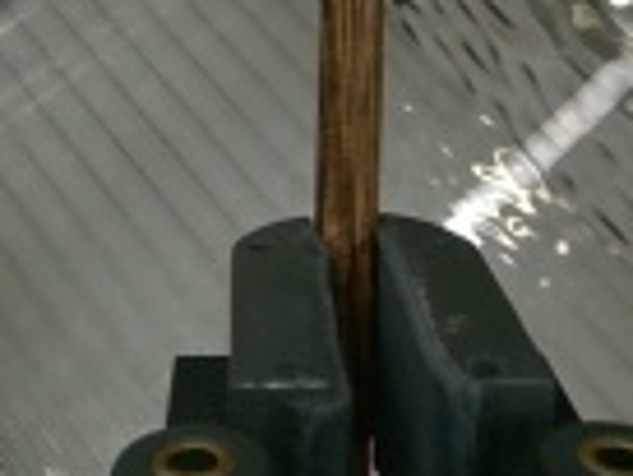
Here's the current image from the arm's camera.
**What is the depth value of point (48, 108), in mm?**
I'd estimate 272 millimeters.

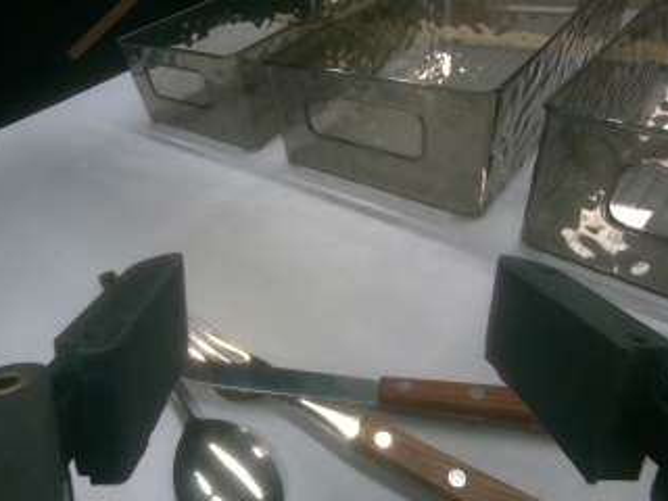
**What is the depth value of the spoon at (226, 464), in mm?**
I'd estimate 174 millimeters.

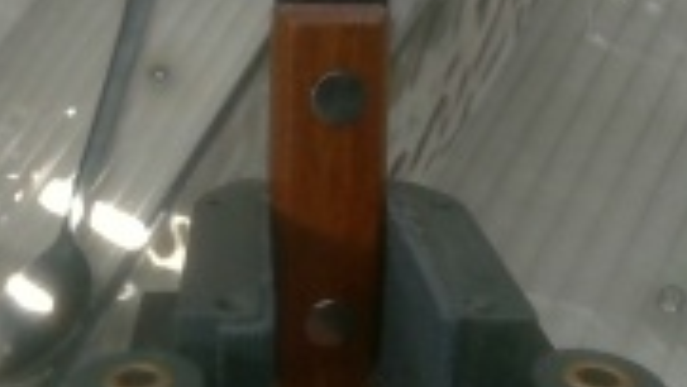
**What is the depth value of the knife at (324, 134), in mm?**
I'd estimate 88 millimeters.

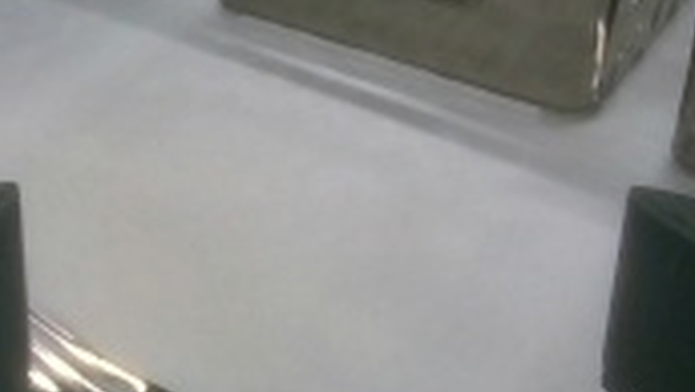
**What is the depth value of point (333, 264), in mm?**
I'd estimate 237 millimeters.

